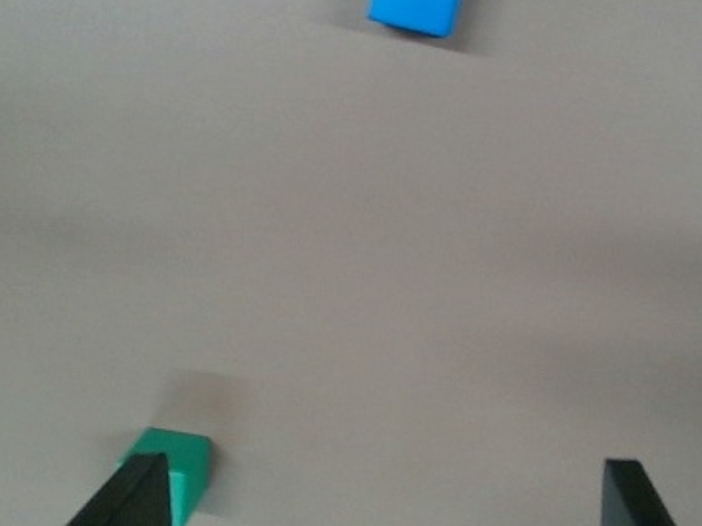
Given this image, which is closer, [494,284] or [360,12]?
[360,12]

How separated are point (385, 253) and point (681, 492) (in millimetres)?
285

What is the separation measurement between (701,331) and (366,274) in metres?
0.239

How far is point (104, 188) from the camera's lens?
538 millimetres

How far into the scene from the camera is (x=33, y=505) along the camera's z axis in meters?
0.629

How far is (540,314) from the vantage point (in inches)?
20.25

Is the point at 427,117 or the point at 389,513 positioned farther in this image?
the point at 389,513

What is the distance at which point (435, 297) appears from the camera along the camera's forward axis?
0.523 m

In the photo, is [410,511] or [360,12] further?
[410,511]

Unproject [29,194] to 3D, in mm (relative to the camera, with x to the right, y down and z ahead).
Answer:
(-224, -50, 549)

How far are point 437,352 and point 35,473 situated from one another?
0.331 meters

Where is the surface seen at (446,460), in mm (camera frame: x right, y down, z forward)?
(73, 147, 559)

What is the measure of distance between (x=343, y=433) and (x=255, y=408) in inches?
2.67

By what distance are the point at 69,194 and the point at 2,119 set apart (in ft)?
0.220

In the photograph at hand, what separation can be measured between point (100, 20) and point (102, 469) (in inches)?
13.29

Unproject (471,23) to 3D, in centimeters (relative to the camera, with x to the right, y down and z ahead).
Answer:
(7.8, -15.5, 46.4)

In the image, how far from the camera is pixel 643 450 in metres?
0.532

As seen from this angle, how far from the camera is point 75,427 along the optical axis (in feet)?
1.970

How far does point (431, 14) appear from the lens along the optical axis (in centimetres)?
42.5

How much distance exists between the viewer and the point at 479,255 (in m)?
0.509

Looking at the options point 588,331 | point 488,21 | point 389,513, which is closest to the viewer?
point 488,21

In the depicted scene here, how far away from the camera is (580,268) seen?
1.640 ft

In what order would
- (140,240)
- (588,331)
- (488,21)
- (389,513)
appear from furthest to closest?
(389,513)
(140,240)
(588,331)
(488,21)
